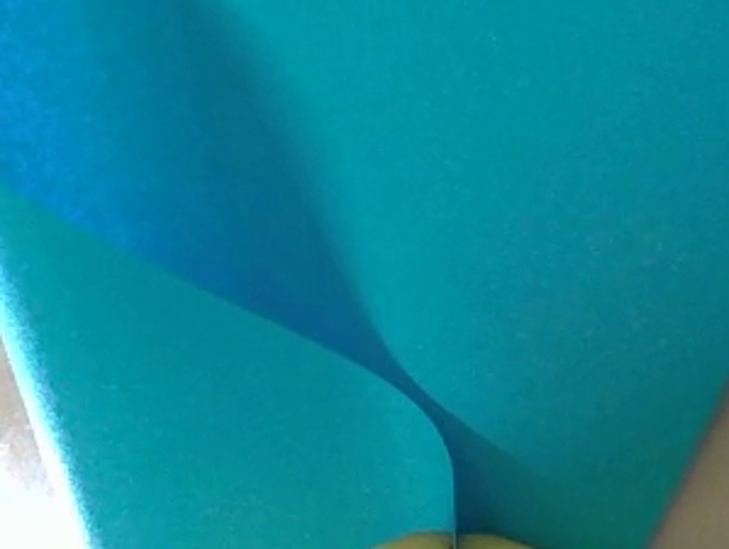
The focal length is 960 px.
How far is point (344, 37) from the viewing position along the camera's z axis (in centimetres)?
9.4

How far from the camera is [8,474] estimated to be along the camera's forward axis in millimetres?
160

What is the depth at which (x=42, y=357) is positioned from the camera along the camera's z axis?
0.440 ft

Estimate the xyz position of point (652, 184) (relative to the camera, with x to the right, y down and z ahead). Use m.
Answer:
(0.023, -0.007, 0.075)

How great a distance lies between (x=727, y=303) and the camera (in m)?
0.073

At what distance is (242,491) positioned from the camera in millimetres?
112

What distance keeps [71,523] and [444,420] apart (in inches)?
3.11

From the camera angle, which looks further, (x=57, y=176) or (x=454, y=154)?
(x=57, y=176)

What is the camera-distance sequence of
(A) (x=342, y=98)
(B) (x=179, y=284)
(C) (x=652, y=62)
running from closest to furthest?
(C) (x=652, y=62) < (A) (x=342, y=98) < (B) (x=179, y=284)

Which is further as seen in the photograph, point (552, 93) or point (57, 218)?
point (57, 218)

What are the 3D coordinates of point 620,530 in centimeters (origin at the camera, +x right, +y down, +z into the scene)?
(2.2, 2.2, 8.3)

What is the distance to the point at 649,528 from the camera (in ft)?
0.266

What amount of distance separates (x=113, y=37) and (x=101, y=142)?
1.3 centimetres

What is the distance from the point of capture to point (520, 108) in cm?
8.2

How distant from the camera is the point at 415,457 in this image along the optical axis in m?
0.096

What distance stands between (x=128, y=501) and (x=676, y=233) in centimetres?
8.1

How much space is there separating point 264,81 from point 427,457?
4.2cm

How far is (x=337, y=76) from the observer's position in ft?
0.312

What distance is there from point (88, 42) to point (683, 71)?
3.07 inches

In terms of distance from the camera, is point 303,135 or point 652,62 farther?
point 303,135

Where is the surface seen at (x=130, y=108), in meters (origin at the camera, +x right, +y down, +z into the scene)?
(-0.028, -0.020, 0.118)

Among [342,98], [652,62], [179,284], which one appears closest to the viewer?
[652,62]

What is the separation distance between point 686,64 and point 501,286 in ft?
0.085
